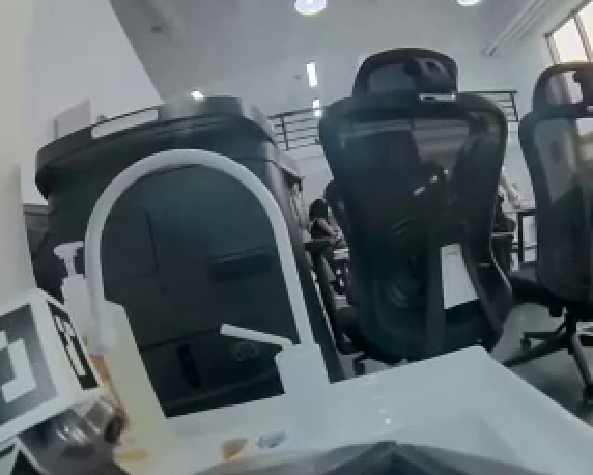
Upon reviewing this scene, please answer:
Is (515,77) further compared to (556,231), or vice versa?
(515,77)

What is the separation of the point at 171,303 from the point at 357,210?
437 millimetres

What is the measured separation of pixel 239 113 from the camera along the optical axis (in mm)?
621

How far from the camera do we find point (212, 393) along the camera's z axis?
58.4 cm

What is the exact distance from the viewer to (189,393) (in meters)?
0.580

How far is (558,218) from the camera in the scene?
0.759m

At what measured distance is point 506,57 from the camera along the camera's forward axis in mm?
4547

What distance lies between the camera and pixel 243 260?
62.2 cm

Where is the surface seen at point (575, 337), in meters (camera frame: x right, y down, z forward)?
(1.075, 0.369, 0.857)

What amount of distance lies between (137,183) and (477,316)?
0.810 meters

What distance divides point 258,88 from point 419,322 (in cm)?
505.9

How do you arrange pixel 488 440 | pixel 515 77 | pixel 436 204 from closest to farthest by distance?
1. pixel 488 440
2. pixel 436 204
3. pixel 515 77

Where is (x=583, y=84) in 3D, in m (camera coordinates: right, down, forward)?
(0.831, -0.541, 0.682)

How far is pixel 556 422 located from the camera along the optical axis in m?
0.186

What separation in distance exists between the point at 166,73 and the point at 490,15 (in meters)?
5.433

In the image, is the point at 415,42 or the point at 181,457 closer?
the point at 181,457

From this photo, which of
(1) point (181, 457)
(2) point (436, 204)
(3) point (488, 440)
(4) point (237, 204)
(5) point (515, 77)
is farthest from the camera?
(5) point (515, 77)

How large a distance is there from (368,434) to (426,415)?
2.92 inches

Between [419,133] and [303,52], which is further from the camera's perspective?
[303,52]

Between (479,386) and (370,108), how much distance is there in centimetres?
59.3

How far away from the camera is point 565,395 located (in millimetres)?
742

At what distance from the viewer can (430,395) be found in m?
0.340

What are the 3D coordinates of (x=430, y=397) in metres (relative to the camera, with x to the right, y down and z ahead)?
(0.161, 0.203, 0.338)
